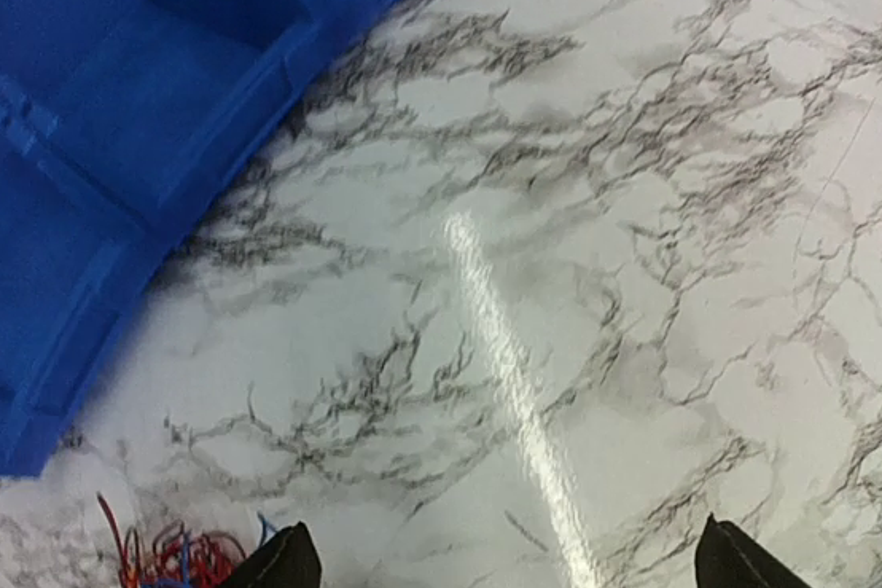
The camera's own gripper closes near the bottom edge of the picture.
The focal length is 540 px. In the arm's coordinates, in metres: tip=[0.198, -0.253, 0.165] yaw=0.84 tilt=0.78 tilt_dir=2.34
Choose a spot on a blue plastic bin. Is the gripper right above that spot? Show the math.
Blue plastic bin: at (158, 31)
Spot straight below the gripper: (488, 504)
Error right in the image ≈ -0.252 m
Error up in the image ≈ 0.310 m
Image right, in the arm's axes = (cos(yaw), sin(yaw)) = (cos(0.84), sin(0.84)) = (0.667, 0.745)
Image up, in the arm's axes = (-sin(yaw), cos(yaw)) = (-0.745, 0.667)
Move = error right × image right + error up × image up = -0.252 × (0.667, 0.745) + 0.310 × (-0.745, 0.667) = (-0.399, 0.019) m
Target = tip + move = (0.198, -0.253) + (-0.399, 0.019) = (-0.201, -0.234) m
Length of the move = √((-0.399)² + 0.019²) = 0.399 m
Lined up (within 0.02 m)? 0.399 ≥ 0.02, so no
